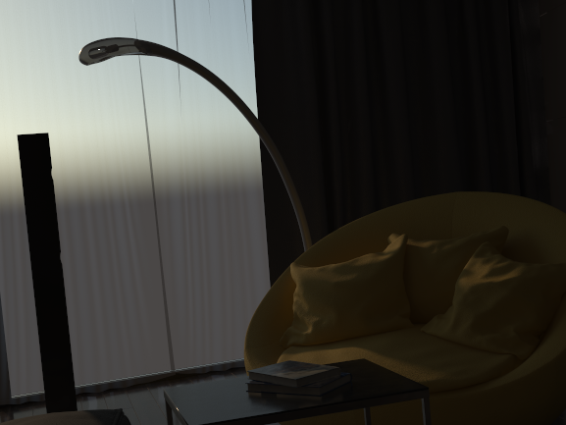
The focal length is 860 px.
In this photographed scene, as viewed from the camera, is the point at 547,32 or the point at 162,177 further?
the point at 547,32

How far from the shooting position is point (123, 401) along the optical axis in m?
4.80

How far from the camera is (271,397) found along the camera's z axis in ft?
7.14

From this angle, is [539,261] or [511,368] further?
[539,261]

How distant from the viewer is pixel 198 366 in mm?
5301

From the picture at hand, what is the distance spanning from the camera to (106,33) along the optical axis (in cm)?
514

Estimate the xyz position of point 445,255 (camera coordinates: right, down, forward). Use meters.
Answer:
(0.69, 0.18, 3.63)

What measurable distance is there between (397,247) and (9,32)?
2.68 metres

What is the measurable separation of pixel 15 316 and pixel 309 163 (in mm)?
1913

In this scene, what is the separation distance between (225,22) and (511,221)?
2.49 m

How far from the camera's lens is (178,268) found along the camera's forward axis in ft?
17.3

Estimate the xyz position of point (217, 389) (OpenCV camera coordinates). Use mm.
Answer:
(-178, 478, 2326)

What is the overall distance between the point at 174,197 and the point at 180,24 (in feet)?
3.49

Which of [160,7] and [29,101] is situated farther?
[160,7]

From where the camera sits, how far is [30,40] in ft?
16.4

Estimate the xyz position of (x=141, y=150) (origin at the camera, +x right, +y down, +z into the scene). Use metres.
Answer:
(-0.85, -0.37, 5.20)

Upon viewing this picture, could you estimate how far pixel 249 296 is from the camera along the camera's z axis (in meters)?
5.44

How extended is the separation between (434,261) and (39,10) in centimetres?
281

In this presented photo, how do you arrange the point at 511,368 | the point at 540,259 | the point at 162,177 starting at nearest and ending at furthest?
the point at 511,368, the point at 540,259, the point at 162,177

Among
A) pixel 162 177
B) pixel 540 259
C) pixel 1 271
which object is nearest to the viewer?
pixel 540 259

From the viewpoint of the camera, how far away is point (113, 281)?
5105 mm

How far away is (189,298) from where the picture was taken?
5.27 metres

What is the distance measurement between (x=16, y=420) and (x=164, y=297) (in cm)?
349
